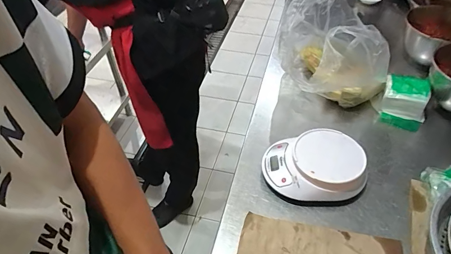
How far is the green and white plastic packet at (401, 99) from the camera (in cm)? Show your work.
Edges: (371, 102), (424, 118)
Actual size ≈ 13.7 cm
Apparent size = √((424 − 371)² + (118 − 102)²) = 55 px
Focal length ≈ 320 px
Distance = focal length × actual size ÷ apparent size = 320 × 13.7 ÷ 55 = 79.7 cm
